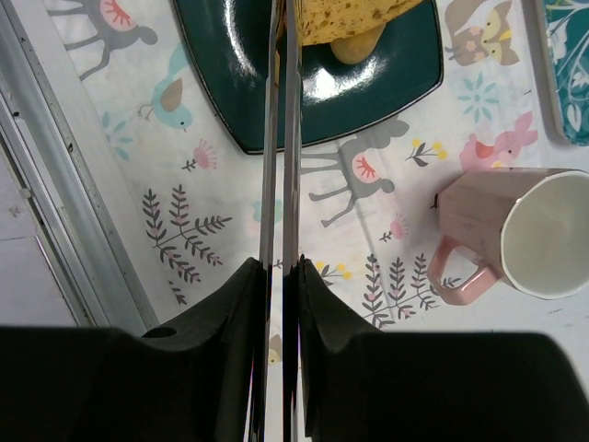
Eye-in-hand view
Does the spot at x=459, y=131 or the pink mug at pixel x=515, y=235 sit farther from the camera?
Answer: The spot at x=459, y=131.
